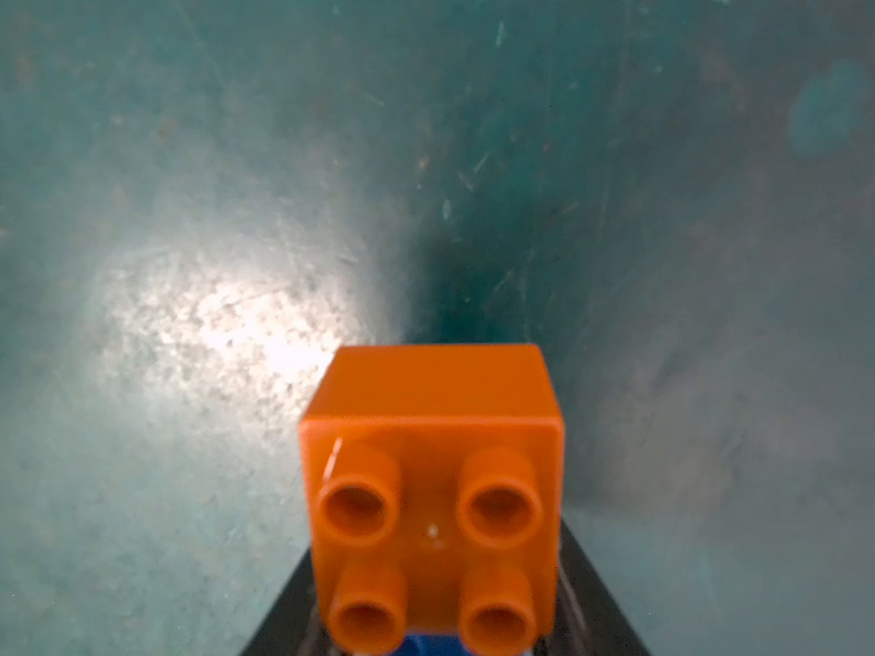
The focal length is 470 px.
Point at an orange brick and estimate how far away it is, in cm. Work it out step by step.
Pixel: (430, 429)
Opposite edges: (307, 503), (560, 503)
Apparent size = 560 - 307 = 253 px
Physical size ~ 3.2 cm
Distance from the camera = focal length * physical size / apparent size = 470 * 3.2 / 253 = 5.9 cm
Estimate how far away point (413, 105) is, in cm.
8.5
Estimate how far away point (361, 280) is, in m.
0.095
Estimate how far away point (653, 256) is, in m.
0.090
